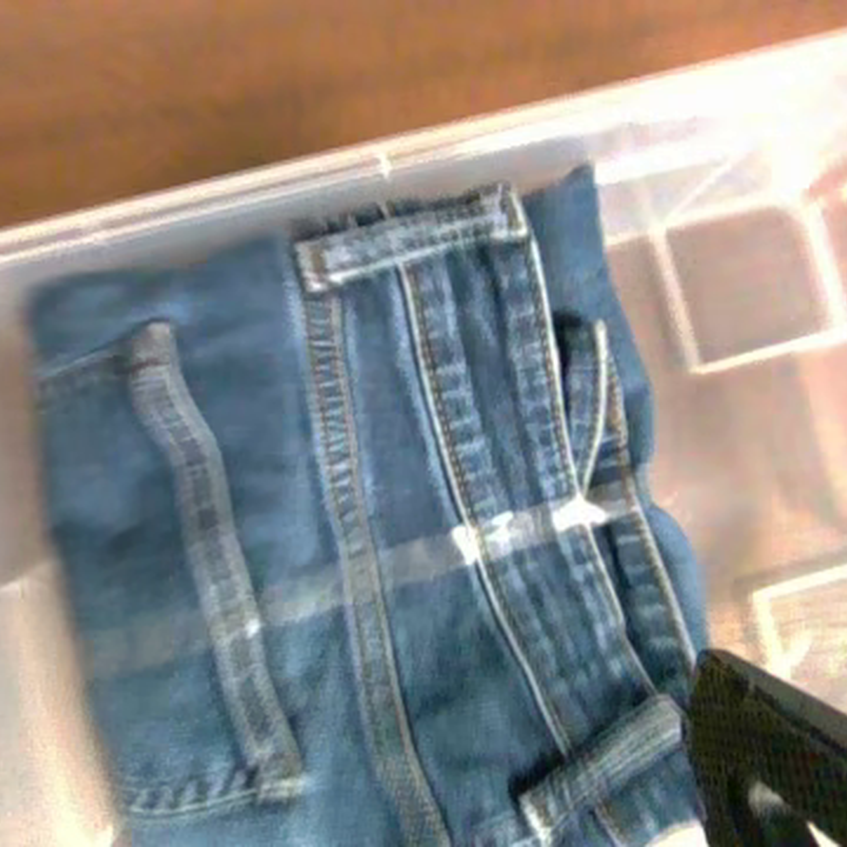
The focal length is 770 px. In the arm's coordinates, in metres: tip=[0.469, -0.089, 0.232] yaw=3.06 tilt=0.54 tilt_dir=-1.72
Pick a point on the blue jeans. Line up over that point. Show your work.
Blue jeans: pixel (384, 596)
Spot straight below the gripper: (300, 575)
Gap right in the image ≈ 0.026 m
Gap up in the image ≈ -0.007 m
Image right, in the arm's axes = (cos(yaw), sin(yaw)) = (cos(3.06), sin(3.06)) = (-0.997, 0.082)
Image up, in the arm's axes = (-sin(yaw), cos(yaw)) = (-0.082, -0.997)
Move = gap right × image right + gap up × image up = 0.026 × (-0.997, 0.082) + (-0.007) × (-0.082, -0.997) = (-0.025, 0.009) m
Target = tip + move = (0.469, -0.089) + (-0.025, 0.009) = (0.444, -0.080) m
Distance to move = √((-0.025)² + 0.009²) = 0.027 m
Lined up to begin with (within 0.02 m)? 0.027 ≥ 0.02, so no
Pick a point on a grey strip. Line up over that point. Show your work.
Grey strip: pixel (161, 391)
Spot straight below the gripper: (300, 575)
Gap right in the image ≈ -0.040 m
Gap up in the image ≈ 0.053 m
Image right, in the arm's axes = (cos(yaw), sin(yaw)) = (cos(3.06), sin(3.06)) = (-0.997, 0.082)
Image up, in the arm's axes = (-sin(yaw), cos(yaw)) = (-0.082, -0.997)
Move = gap right × image right + gap up × image up = -0.040 × (-0.997, 0.082) + 0.053 × (-0.082, -0.997) = (0.036, -0.056) m
Target = tip + move = (0.469, -0.089) + (0.036, -0.056) = (0.505, -0.145) m
Distance to move = √(0.036² + (-0.056)²) = 0.067 m
Lined up to begin with (within 0.02 m)? 0.067 ≥ 0.02, so no
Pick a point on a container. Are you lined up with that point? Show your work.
Container: pixel (834, 448)
Spot straight below the gripper: (300, 575)
Gap right in the image ≈ 0.249 m
Gap up in the image ≈ 0.047 m
Image right, in the arm's axes = (cos(yaw), sin(yaw)) = (cos(3.06), sin(3.06)) = (-0.997, 0.082)
Image up, in the arm's axes = (-sin(yaw), cos(yaw)) = (-0.082, -0.997)
Move = gap right × image right + gap up × image up = 0.249 × (-0.997, 0.082) + 0.047 × (-0.082, -0.997) = (-0.252, -0.026) m
Target = tip + move = (0.469, -0.089) + (-0.252, -0.026) = (0.217, -0.115) m
Distance to move = √((-0.252)² + (-0.026)²) = 0.253 m
Lined up (within 0.02 m)? 0.253 ≥ 0.02, so no
